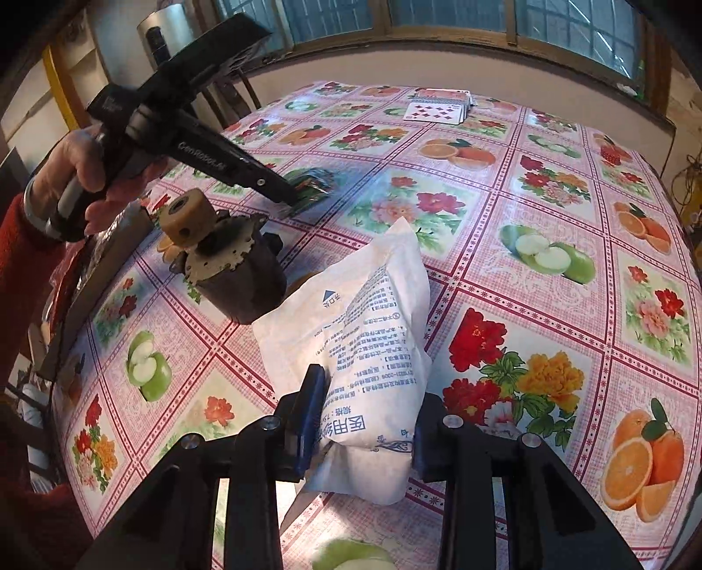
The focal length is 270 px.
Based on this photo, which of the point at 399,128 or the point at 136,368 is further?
the point at 399,128

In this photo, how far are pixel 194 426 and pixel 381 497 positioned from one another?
136mm

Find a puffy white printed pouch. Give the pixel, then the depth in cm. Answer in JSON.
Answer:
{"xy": [363, 333], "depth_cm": 10.2}

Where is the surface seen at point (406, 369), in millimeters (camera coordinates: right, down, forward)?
(17, 23, 90)

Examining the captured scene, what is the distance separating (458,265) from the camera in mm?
177

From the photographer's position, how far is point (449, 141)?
28.1cm

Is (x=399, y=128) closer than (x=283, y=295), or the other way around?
(x=283, y=295)

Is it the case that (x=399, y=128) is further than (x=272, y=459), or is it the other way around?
(x=399, y=128)

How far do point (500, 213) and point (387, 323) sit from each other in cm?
17.1

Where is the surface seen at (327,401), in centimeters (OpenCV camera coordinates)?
(-1.1, 3.7, 9.4)

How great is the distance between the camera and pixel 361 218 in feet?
0.721

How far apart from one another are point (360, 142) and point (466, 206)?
0.596ft

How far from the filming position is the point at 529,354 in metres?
0.133

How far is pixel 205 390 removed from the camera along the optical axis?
0.158 metres

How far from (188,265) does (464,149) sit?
0.307 metres

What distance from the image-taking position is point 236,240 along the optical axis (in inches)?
5.84

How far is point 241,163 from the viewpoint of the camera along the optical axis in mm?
137

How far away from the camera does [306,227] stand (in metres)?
0.225
